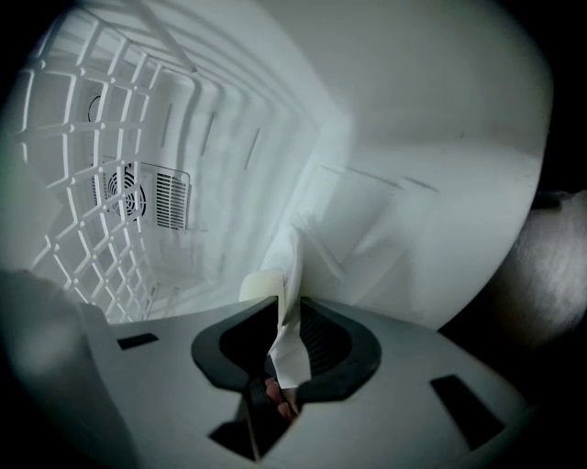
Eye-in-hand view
Report the depth value at the spot at x=223, y=229. (Unit: centimeters)
Maybe 20.6 centimetres.

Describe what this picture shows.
A wide-angle view from a gripper shows a pale, ribbed interior with a white wire grid and slotted vents on the left, and a thin white strip between the dark gripper fingers at the bottom.

I need the actual distance from the point at x=170, y=201 to the spot at x=208, y=113, not the on-screen one. (Unit: centimeters)
Roughly 13.1 centimetres.

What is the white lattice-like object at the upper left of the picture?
It is a white wire rack or grid with rectangular openings.

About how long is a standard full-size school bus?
A full-size school bus is usually about 11 to 14 meters long, or roughly 35 to 45 feet.

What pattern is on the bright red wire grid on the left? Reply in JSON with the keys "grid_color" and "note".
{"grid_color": "white", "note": "The wire grid on the left is white, not bright red, and it has a plain crisscross pattern."}

Any idea how far the spot at x=285, y=166 is from the spot at x=240, y=173? (Unit: centimeters)
Roughly 6.1 centimetres.

Work out how far the point at x=170, y=201 is from the camera's viewpoint. (Unit: centimeters)
15.9 centimetres or so.

